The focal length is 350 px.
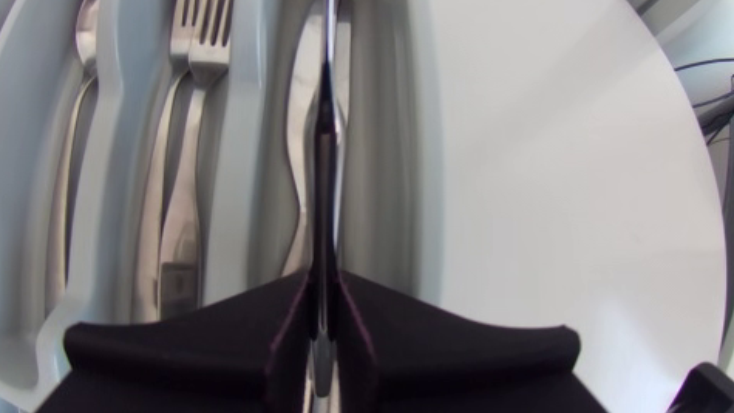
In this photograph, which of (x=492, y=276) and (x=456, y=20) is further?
(x=456, y=20)

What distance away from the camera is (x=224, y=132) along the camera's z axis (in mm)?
124

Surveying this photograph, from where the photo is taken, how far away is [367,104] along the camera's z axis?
150 millimetres

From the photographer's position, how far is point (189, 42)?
138 millimetres

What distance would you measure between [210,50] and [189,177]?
0.06 metres

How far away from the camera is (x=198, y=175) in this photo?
5.29 inches

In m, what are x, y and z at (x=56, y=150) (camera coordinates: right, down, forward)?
(-0.160, -0.027, 0.127)

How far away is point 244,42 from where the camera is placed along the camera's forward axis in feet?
0.38

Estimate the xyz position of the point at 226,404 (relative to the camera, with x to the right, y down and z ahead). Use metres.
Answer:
(-0.017, 0.025, 0.036)

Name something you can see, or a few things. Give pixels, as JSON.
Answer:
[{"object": "organizer", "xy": [17, 157]}, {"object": "knife", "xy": [329, 64]}]

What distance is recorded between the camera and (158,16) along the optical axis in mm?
130

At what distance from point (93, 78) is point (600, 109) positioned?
0.31 metres

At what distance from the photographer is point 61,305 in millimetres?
93

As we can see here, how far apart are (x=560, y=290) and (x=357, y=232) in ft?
0.38

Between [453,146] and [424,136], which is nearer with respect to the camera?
[424,136]

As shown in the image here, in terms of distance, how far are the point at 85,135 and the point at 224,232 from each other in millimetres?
98

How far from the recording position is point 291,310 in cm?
6.5
